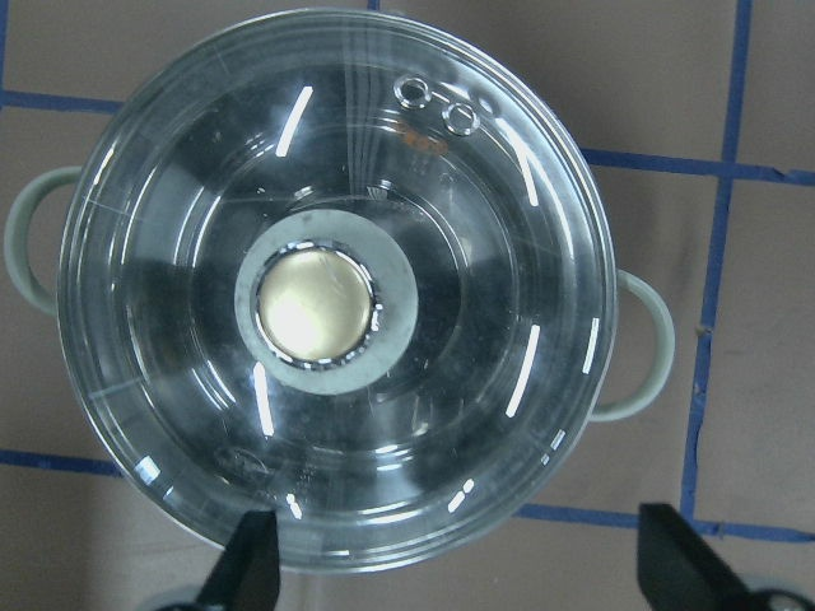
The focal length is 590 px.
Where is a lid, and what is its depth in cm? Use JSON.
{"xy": [338, 311], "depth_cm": 19.6}
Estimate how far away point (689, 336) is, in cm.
39.3
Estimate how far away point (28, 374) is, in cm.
39.8
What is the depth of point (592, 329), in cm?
25.9
